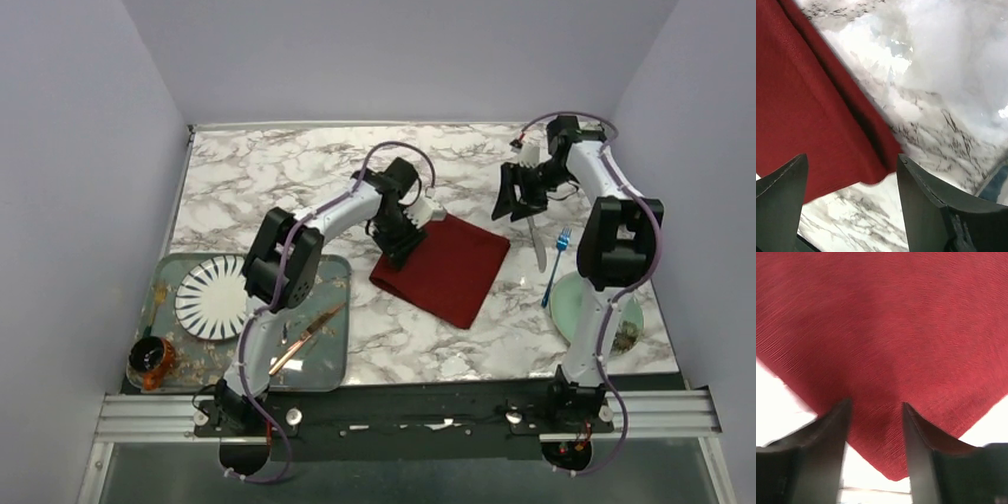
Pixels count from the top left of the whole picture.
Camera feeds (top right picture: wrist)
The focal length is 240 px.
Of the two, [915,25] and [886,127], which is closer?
[915,25]

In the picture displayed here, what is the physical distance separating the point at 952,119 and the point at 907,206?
0.092 meters

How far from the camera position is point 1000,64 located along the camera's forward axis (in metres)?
0.150

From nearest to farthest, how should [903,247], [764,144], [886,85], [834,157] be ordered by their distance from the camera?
[886,85]
[834,157]
[903,247]
[764,144]

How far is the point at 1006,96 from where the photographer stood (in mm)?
158

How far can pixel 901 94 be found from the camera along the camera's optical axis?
0.623 feet

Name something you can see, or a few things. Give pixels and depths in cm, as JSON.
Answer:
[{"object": "napkin", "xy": [770, 97], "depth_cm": 25.7}]

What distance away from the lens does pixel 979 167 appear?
19.1 centimetres

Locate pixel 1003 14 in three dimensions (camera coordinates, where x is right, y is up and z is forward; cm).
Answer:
(6.8, 6.3, 13.8)

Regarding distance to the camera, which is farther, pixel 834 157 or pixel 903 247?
pixel 903 247

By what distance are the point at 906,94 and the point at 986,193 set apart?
105 mm

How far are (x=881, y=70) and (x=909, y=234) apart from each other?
123mm

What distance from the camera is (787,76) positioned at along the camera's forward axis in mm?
228

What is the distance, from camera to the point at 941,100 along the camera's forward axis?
178 mm

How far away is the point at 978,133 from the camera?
0.178 m

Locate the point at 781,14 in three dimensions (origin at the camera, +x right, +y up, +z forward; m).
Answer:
(-0.084, 0.095, 0.191)

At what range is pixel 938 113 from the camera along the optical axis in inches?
7.23

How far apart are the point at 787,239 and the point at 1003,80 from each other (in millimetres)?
152
